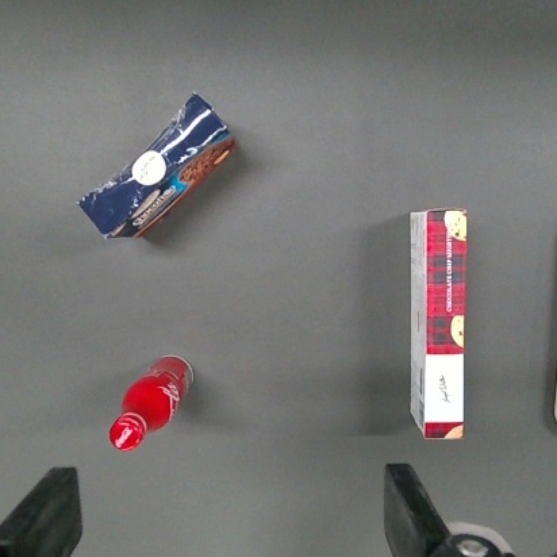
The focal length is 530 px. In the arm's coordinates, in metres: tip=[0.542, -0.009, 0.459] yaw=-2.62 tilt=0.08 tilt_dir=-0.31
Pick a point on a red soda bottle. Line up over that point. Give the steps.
Red soda bottle: pixel (152, 399)
Going straight down, the gripper lands at: (273, 301)
Gap right in the picture ≈ -0.110 m
Gap up in the picture ≈ -0.075 m
Picture right, in the arm's axes = (cos(yaw), sin(yaw)) = (cos(-2.62), sin(-2.62)) = (-0.867, -0.498)
Picture up, in the arm's axes = (-sin(yaw), cos(yaw)) = (0.498, -0.867)
Move = gap right × picture right + gap up × picture up = -0.110 × (-0.867, -0.498) + (-0.075) × (0.498, -0.867) = (0.058, 0.120) m
New position = tip + move = (0.542, -0.009) + (0.058, 0.120) = (0.600, 0.111) m
Length of the move = √(0.058² + 0.120²) = 0.133 m
Already lined up (within 0.02 m)? 0.133 ≥ 0.02, so no
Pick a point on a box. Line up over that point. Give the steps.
Box: pixel (438, 230)
Going straight down, the gripper lands at: (273, 301)
Gap right in the picture ≈ 0.163 m
Gap up in the picture ≈ 0.078 m
Picture right, in the arm's axes = (cos(yaw), sin(yaw)) = (cos(-2.62), sin(-2.62)) = (-0.867, -0.498)
Picture up, in the arm's axes = (-sin(yaw), cos(yaw)) = (0.498, -0.867)
Move = gap right × picture right + gap up × picture up = 0.163 × (-0.867, -0.498) + 0.078 × (0.498, -0.867) = (-0.102, -0.149) m
New position = tip + move = (0.542, -0.009) + (-0.102, -0.149) = (0.440, -0.158) m
Length of the move = √((-0.102)² + (-0.149)²) = 0.181 m
Already lined up (within 0.02 m)? 0.181 ≥ 0.02, so no
